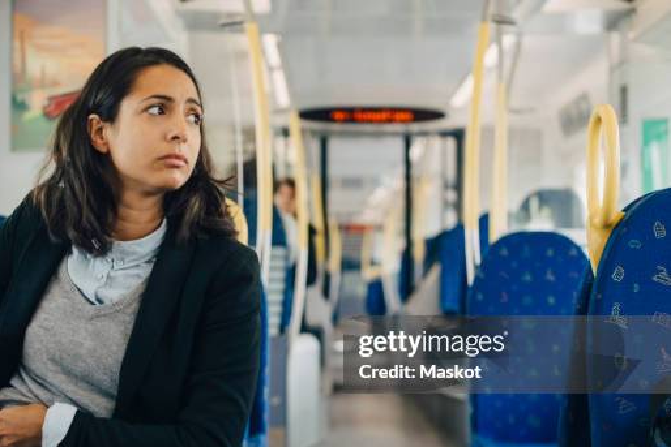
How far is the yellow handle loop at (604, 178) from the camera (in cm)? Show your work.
Opposite edges: (597, 105), (597, 269)
Physical size ≈ 28.9 cm
Size in the image = 269 - 105 = 164 px
Focal length ≈ 870 px
Depth = focal length * physical size / size in the image = 870 * 28.9 / 164 = 153.3 cm
